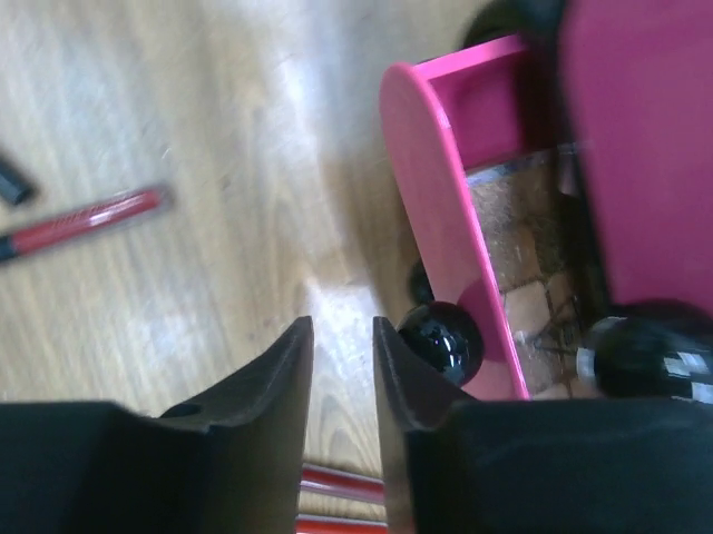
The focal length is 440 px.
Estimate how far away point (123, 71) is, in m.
0.20
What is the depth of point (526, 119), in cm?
14.7
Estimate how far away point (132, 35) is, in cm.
19.9
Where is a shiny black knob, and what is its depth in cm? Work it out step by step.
Location: (439, 330)
Edges: (415, 308), (477, 369)
Size in pixels = √((477 − 415)² + (369 − 308)²) = 87 px
True size ≈ 2.8 cm
Distance from the camera = focal length × true size ÷ size in pixels = 440 × 2.8 ÷ 87 = 14.2 cm
